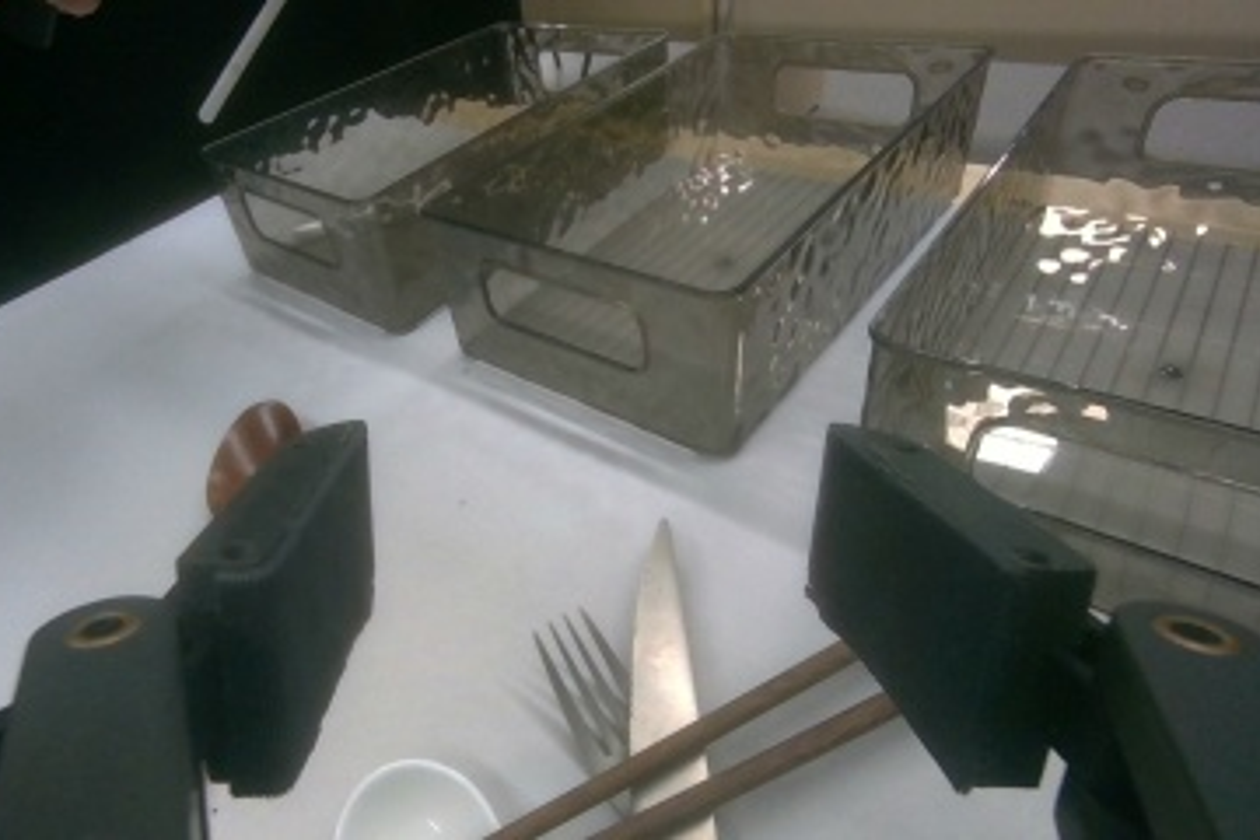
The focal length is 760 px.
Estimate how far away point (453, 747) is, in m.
0.225
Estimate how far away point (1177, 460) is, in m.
0.183
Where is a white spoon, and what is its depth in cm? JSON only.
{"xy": [414, 803], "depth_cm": 19.8}
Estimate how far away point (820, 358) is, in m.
0.333
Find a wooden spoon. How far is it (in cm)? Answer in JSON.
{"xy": [246, 442], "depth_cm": 31.9}
